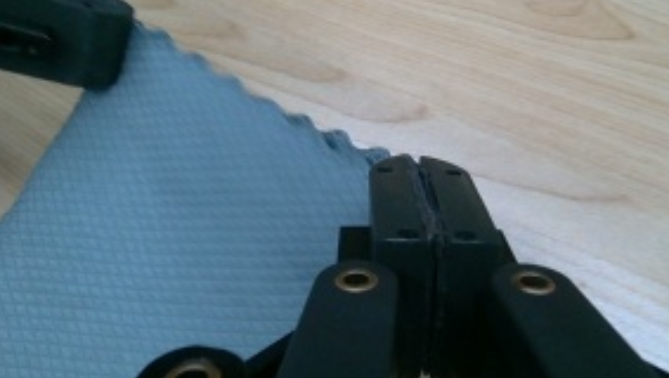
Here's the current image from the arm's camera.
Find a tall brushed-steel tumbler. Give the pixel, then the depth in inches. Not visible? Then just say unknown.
unknown

